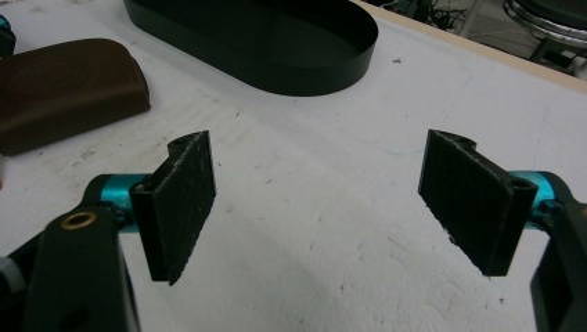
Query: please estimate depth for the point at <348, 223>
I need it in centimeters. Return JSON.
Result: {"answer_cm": 18.6}
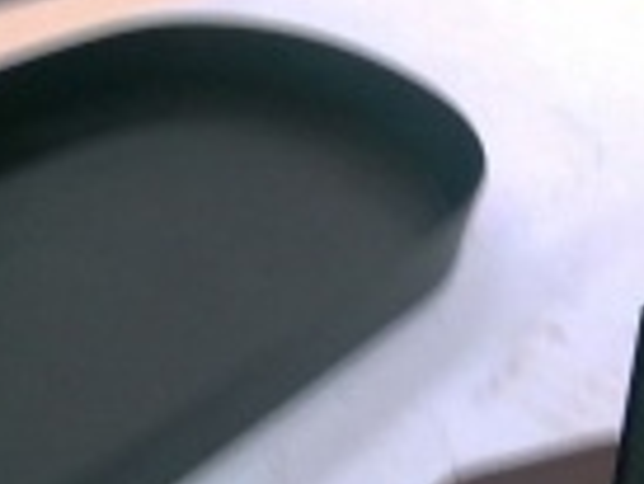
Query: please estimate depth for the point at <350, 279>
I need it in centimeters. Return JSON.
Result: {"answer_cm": 33.0}
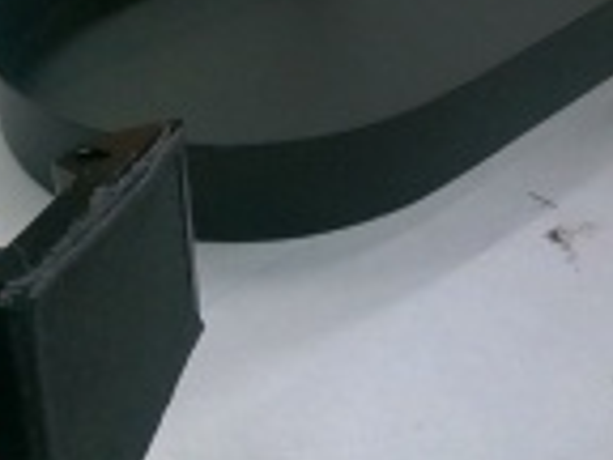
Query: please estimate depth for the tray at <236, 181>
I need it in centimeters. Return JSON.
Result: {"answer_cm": 21.7}
